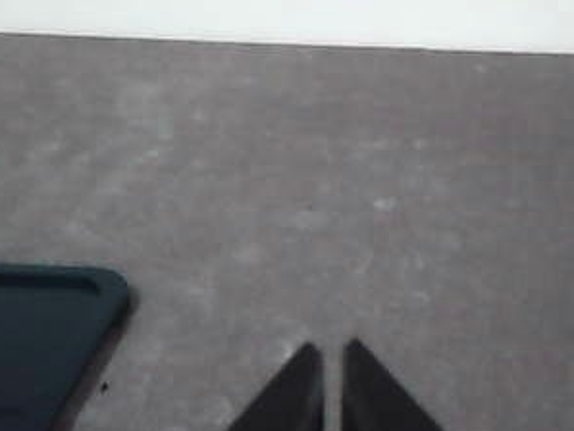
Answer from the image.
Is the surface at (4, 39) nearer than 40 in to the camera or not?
yes
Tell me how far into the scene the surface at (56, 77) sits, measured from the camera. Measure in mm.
Close to 662 mm.
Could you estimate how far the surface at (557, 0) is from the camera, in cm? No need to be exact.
Roughly 67 cm from the viewpoint.
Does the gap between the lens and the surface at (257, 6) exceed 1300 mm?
no
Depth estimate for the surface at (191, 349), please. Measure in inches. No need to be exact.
Somewhere near 15 in.
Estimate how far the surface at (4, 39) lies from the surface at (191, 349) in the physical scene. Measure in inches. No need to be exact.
Close to 19 in.
